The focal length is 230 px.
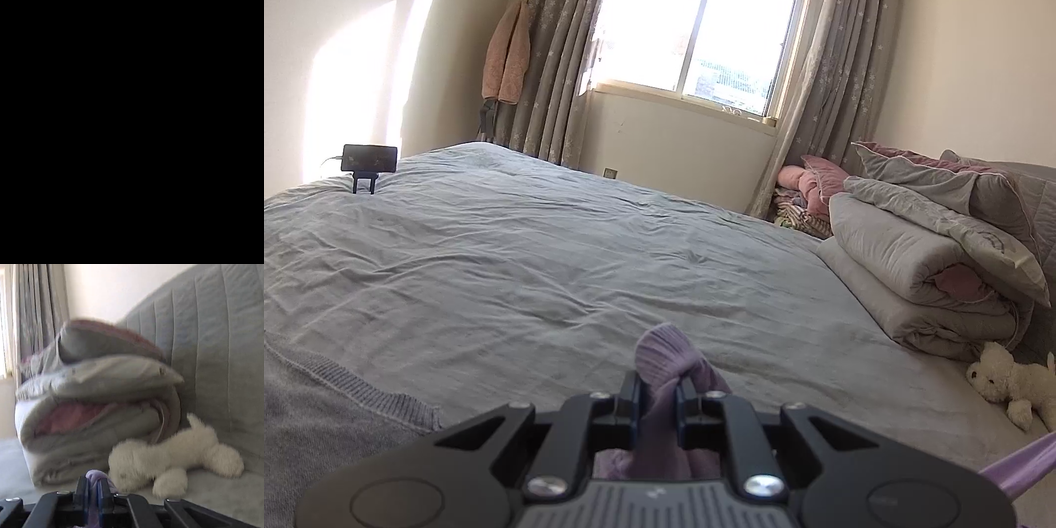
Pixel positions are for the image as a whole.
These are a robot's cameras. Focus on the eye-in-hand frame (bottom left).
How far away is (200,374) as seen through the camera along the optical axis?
29.09 inches

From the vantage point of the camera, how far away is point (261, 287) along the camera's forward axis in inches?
20.95

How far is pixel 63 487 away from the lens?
541 mm

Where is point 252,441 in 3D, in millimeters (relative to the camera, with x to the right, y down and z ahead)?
(307, 102, 530)

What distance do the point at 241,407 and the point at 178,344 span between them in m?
0.362

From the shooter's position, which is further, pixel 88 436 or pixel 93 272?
pixel 93 272

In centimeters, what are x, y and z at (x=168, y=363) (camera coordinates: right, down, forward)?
(14.4, -12.6, 89.8)

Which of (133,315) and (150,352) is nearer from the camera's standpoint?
(150,352)

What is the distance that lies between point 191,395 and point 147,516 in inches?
28.43

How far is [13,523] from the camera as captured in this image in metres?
0.065

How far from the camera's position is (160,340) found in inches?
37.73

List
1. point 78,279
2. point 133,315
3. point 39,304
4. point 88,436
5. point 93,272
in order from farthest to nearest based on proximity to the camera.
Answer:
point 39,304
point 78,279
point 93,272
point 133,315
point 88,436

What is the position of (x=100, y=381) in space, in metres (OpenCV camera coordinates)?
(-0.080, -0.037, 0.601)

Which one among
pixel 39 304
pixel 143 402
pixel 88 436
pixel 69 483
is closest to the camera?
pixel 69 483

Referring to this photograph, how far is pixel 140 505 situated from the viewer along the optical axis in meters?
0.084

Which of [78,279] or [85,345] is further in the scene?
[78,279]

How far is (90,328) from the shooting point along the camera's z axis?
27.33 inches

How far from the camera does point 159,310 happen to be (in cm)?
98.0

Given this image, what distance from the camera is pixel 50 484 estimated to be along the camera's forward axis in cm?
56.6

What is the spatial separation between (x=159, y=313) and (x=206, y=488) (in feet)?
2.495

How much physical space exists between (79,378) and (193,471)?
0.354 metres

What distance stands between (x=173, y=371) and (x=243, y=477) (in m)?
0.436

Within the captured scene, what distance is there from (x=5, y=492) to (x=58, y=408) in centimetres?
28.0
